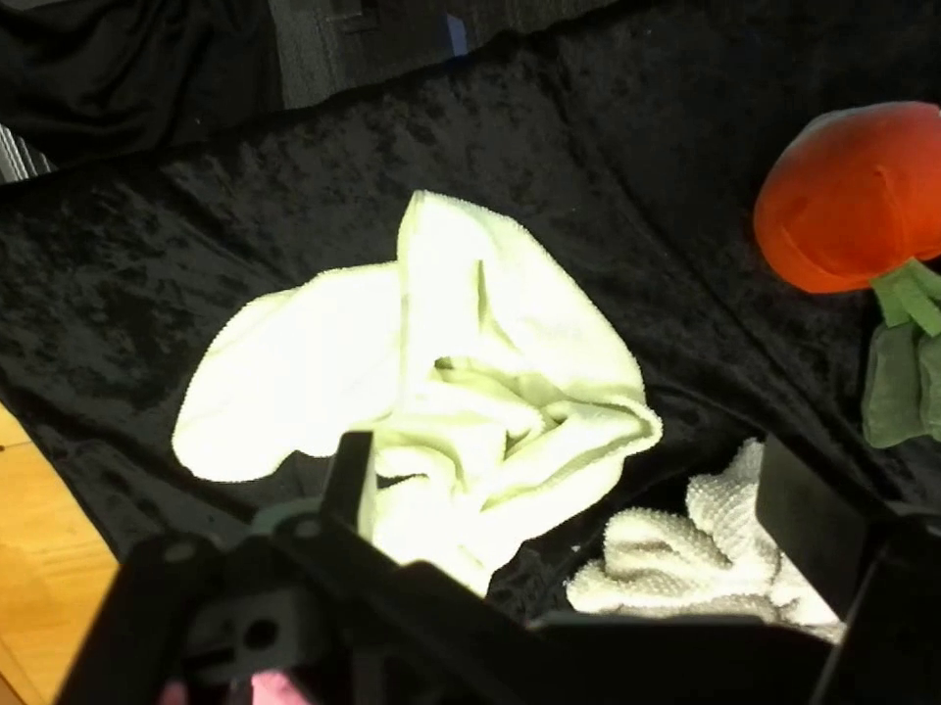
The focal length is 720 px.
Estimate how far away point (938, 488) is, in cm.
38.6
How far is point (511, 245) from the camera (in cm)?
35.3
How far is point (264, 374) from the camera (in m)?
0.406
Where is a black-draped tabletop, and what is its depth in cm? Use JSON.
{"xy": [667, 202], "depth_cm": 35.7}
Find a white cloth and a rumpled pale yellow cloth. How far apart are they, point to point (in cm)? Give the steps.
White cloth: at (696, 557), depth ≈ 36.2 cm
Rumpled pale yellow cloth: at (431, 391), depth ≈ 37.2 cm
Gap across the image ≈ 15.7 cm
Depth gap = 37.2 − 36.2 = 1.0 cm
Total distance = √(gap across the image² + depth gap²) = √(15.7² + 1.0²) = 15.7 cm
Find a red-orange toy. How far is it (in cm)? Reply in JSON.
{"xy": [883, 215], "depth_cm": 28.2}
